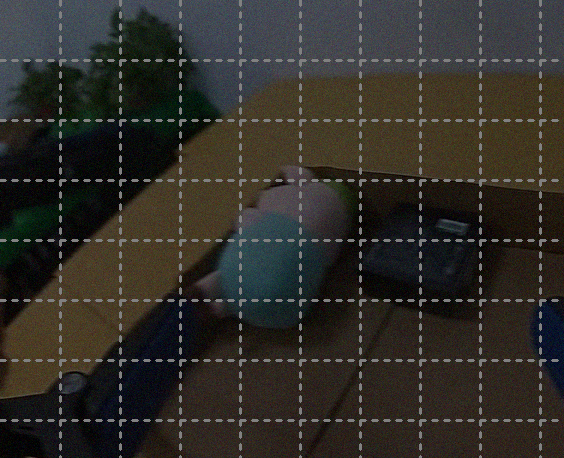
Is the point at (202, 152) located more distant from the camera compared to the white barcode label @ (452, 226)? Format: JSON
{"value": true}
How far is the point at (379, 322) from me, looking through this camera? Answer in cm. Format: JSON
{"value_cm": 37.4}
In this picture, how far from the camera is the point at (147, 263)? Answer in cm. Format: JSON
{"value_cm": 58.5}
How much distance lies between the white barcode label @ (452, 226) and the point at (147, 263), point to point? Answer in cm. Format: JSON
{"value_cm": 42.7}
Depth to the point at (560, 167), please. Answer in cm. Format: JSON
{"value_cm": 43.4}
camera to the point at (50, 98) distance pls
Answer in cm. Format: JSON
{"value_cm": 195.5}
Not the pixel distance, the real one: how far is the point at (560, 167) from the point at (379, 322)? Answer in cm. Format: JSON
{"value_cm": 31.9}
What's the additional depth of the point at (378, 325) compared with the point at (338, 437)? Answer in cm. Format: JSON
{"value_cm": 7.1}
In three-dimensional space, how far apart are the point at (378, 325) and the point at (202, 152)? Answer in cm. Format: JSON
{"value_cm": 57.6}
